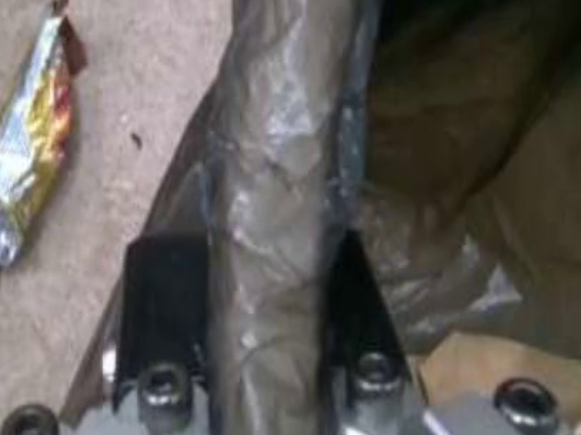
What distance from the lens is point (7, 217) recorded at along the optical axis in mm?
438

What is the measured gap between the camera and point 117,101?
0.54 metres

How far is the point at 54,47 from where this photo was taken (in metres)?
0.53

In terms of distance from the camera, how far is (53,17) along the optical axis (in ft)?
1.79

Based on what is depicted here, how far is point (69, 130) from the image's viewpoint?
504mm

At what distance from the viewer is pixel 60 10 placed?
0.56 meters

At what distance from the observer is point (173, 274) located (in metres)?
0.12
